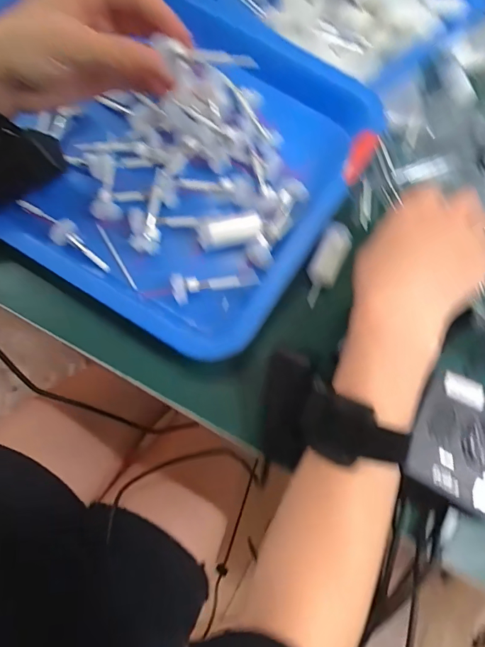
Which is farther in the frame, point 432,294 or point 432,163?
point 432,163

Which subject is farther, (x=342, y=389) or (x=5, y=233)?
(x=5, y=233)

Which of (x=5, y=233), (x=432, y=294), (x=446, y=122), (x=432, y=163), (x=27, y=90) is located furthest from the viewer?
(x=446, y=122)

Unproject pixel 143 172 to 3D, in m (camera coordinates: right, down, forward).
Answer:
(-0.079, -0.120, 0.351)

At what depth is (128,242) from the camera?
34.3 centimetres

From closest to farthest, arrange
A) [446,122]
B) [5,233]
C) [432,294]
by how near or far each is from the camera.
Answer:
[432,294], [5,233], [446,122]

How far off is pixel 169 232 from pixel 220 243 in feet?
0.132

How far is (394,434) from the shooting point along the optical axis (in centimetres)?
23.3

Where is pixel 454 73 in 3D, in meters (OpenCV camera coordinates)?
(0.204, -0.240, 0.422)

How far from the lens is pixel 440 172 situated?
35.7 cm

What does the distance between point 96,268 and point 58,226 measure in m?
0.042

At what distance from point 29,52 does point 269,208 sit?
184mm

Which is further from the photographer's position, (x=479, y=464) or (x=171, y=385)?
(x=171, y=385)

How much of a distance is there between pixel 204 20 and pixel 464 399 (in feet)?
1.219

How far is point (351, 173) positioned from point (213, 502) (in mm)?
389

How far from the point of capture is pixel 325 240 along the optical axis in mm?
348

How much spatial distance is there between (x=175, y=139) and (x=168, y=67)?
3.06 inches

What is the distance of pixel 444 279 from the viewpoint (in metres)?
0.242

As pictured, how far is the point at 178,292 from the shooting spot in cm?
32.6

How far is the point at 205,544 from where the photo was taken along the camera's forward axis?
19.10 inches

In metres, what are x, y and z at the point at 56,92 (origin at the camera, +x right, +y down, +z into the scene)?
(-0.114, -0.142, 0.270)

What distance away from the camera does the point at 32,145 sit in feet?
0.951

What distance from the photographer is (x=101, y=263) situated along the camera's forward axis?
1.113 feet
